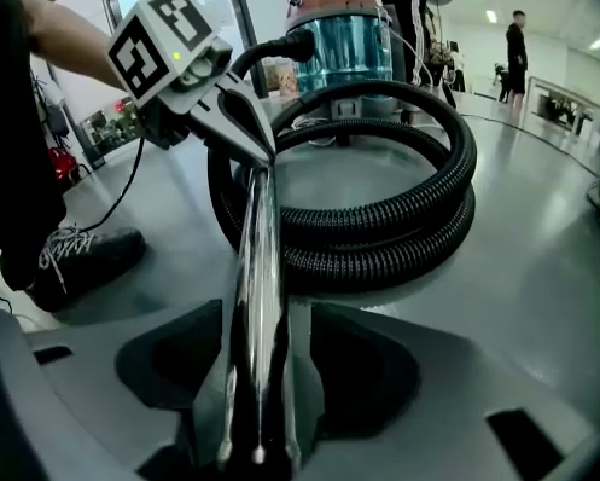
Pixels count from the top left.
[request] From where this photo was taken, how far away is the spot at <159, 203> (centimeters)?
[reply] approximately 36.2 centimeters
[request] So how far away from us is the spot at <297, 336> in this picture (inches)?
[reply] approximately 6.5 inches
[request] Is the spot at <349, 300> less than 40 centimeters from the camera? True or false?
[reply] true
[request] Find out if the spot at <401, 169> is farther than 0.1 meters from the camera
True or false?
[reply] true
